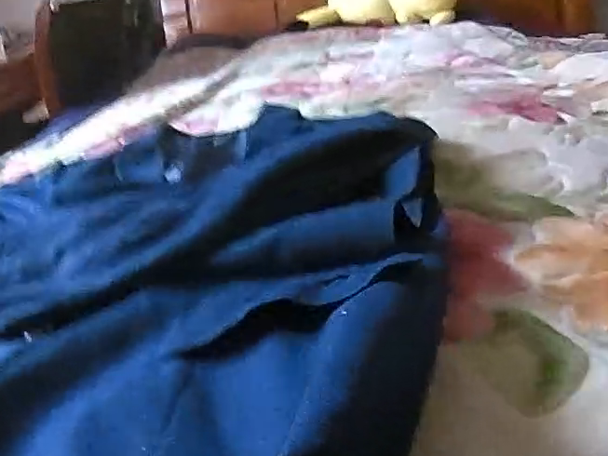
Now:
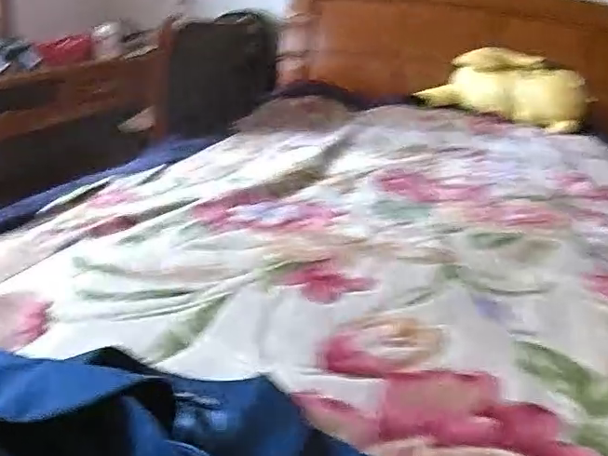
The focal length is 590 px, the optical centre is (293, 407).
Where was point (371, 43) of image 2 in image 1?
out of view
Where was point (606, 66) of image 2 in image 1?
out of view
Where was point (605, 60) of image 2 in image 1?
out of view
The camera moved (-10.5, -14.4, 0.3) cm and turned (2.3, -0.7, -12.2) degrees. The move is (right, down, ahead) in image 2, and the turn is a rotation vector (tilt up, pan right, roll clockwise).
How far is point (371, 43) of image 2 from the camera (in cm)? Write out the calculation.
Match in image 1: out of view, so can't triangulate
Depth ≈ 165.0 cm
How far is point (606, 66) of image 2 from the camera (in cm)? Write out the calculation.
Match in image 1: out of view, so can't triangulate
Depth ≈ 139.6 cm
